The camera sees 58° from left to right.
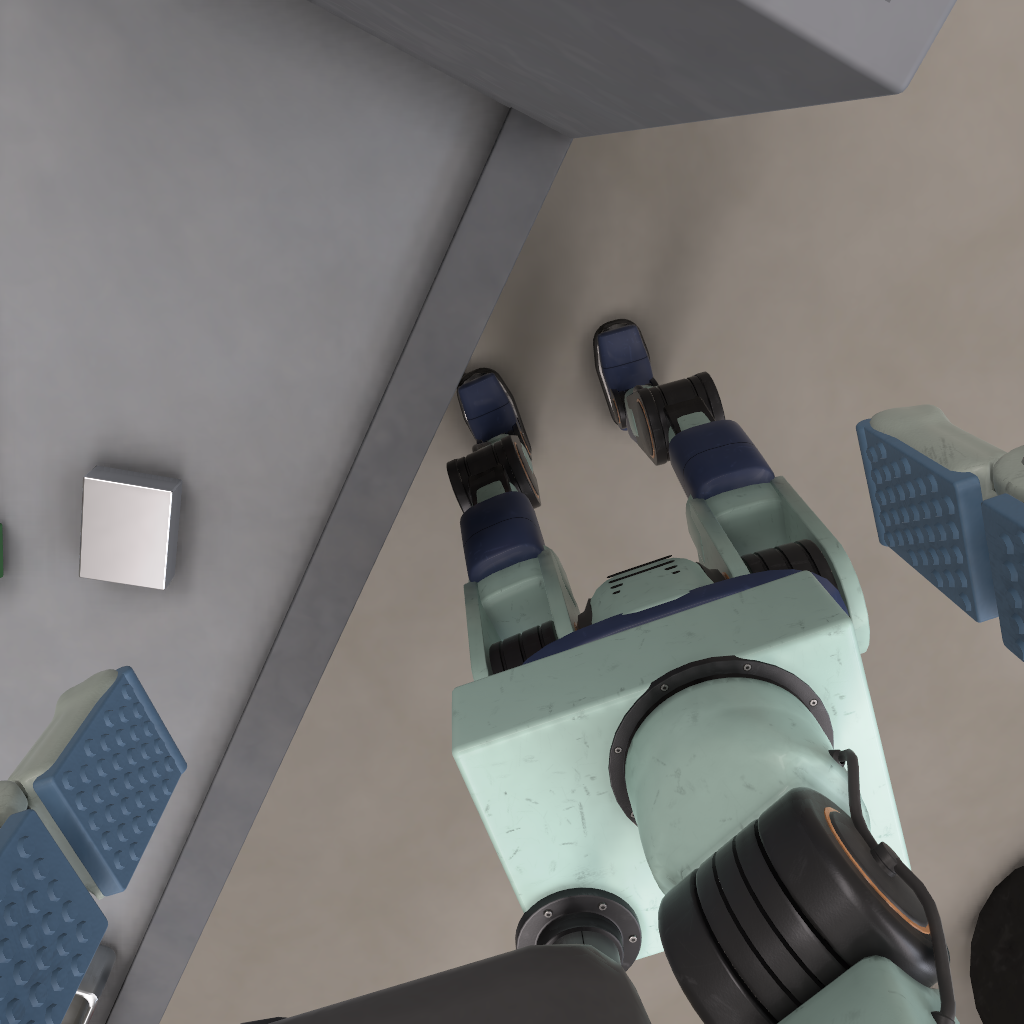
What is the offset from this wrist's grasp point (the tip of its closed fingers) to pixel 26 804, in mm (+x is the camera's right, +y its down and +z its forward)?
(-72, 28, -30)

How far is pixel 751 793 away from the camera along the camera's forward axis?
51.3cm

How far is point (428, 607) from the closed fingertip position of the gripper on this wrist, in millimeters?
1612

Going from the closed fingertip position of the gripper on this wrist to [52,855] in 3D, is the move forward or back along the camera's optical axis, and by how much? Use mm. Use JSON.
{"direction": "back", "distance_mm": 36}

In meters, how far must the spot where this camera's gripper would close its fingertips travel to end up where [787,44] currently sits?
0.123

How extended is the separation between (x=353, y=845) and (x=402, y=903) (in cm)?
18.9

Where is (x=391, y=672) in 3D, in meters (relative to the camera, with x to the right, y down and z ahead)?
(-0.236, 0.315, 1.814)

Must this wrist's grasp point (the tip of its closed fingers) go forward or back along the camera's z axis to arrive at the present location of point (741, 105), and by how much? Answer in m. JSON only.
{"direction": "forward", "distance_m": 0.089}

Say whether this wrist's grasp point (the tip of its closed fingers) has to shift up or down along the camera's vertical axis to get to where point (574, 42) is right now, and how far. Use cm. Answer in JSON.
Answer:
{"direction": "up", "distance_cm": 16.6}

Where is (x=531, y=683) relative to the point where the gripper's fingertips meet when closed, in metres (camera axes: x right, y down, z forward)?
(0.015, 0.101, 0.466)

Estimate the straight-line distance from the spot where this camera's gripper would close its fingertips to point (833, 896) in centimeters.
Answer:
33.2

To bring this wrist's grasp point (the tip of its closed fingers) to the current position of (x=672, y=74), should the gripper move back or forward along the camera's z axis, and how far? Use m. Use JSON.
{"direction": "forward", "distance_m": 0.095}

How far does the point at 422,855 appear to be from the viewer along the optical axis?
1979 millimetres

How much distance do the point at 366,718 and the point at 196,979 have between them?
0.786m

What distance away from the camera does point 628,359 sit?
5.107ft

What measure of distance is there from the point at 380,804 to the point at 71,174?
1.513m

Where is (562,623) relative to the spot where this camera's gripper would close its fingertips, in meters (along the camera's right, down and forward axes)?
(0.047, 0.084, 0.660)

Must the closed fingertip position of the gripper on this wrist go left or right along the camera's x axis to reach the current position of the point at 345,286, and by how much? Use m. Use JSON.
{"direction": "left", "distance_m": 0.128}

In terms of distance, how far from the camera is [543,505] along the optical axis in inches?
67.17

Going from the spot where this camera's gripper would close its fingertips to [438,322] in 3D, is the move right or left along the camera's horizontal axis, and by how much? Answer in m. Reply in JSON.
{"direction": "left", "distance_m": 0.055}
